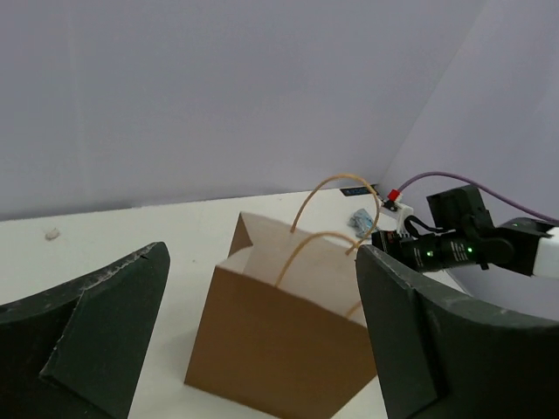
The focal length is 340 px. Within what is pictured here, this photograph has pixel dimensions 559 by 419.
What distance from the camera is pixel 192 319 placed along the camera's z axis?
0.587 metres

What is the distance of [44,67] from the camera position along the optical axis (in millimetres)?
507

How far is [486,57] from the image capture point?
766 mm

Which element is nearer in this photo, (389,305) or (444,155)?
(389,305)

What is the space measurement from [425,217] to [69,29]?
0.899 meters

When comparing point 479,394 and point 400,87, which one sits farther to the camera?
point 400,87

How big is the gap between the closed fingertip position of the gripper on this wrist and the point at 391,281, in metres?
0.062

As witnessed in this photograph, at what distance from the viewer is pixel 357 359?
370 millimetres

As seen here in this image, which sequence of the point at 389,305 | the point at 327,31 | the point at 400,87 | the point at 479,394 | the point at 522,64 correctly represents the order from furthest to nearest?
the point at 400,87
the point at 522,64
the point at 327,31
the point at 389,305
the point at 479,394

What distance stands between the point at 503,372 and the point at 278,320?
328 millimetres

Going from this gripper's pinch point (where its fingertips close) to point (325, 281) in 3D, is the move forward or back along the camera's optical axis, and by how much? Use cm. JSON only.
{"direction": "forward", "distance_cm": 22.0}

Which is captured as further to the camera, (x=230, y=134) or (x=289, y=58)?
(x=230, y=134)

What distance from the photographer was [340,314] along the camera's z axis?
1.118 ft

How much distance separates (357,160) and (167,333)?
67.3cm

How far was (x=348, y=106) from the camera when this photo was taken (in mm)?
809

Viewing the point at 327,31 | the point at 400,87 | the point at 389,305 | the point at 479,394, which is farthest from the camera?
the point at 400,87

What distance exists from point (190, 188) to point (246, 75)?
28.4 centimetres

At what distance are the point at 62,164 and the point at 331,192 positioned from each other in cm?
65.6

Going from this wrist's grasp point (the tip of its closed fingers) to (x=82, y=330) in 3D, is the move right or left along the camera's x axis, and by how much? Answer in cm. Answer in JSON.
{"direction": "left", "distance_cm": 4.2}

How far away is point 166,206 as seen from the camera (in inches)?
30.31

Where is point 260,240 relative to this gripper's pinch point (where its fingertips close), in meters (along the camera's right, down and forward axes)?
(-0.008, 0.015, 0.240)

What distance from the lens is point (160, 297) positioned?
0.467 ft

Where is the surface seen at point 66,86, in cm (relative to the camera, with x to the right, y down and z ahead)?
(-32.7, -20.0, 53.8)

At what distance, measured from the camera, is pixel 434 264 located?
1.679 feet

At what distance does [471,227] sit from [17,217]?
2.606 ft

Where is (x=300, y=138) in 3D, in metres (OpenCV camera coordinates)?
(0.067, -0.178, 0.819)

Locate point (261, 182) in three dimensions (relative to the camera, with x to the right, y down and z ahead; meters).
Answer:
(-0.028, -0.076, 0.871)
